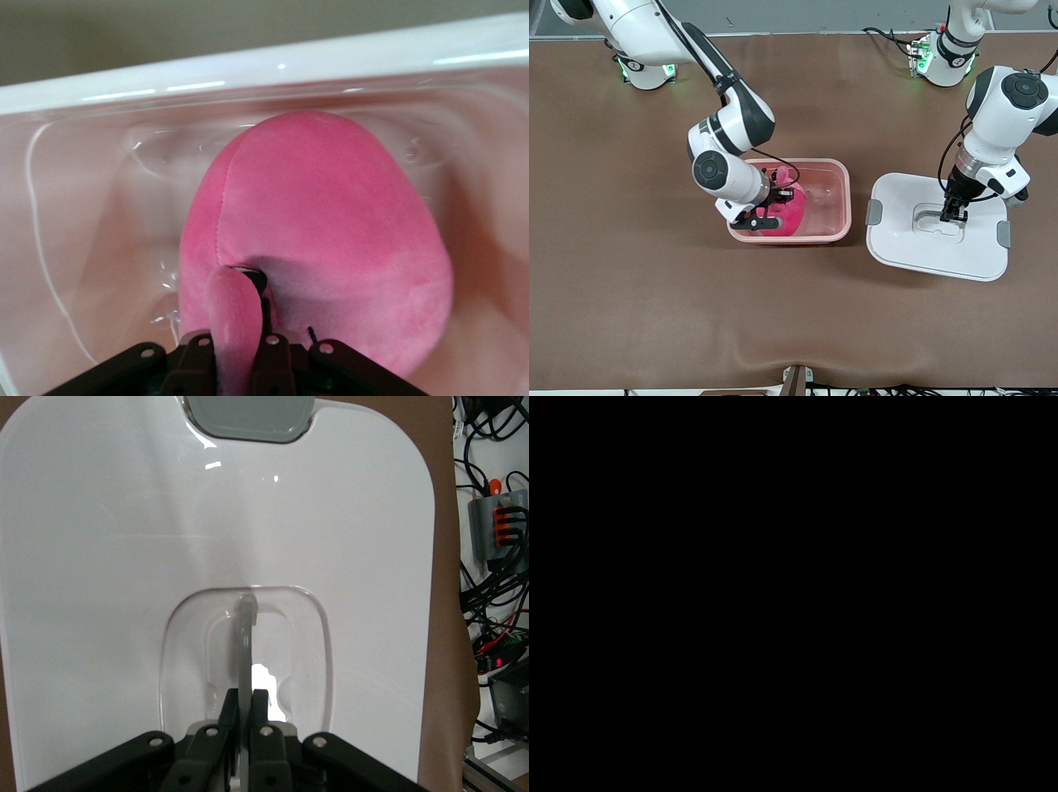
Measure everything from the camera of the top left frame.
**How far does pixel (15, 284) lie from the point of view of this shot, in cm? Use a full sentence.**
In this image, the depth of pixel (15, 284) is roughly 22 centimetres.

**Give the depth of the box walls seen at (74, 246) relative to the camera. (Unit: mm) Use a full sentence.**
The box walls seen at (74, 246) lies at roughly 256 millimetres from the camera.

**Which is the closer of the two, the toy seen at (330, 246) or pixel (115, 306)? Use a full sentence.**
In this photo, of the toy seen at (330, 246) and pixel (115, 306), the one closer to the camera is the toy seen at (330, 246).

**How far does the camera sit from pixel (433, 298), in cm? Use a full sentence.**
Pixel (433, 298) lies at roughly 17 centimetres from the camera.

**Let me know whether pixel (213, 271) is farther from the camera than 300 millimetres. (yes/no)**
no

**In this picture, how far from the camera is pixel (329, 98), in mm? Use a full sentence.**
Pixel (329, 98) is at a depth of 236 millimetres.

